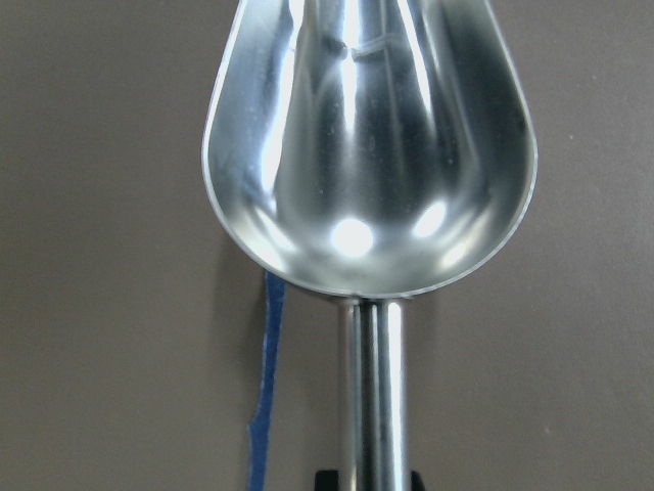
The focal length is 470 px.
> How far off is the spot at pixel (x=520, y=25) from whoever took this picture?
0.222 meters.
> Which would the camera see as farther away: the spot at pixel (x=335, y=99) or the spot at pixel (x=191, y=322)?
The spot at pixel (x=191, y=322).
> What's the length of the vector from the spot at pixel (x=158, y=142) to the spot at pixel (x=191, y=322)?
0.086 meters.
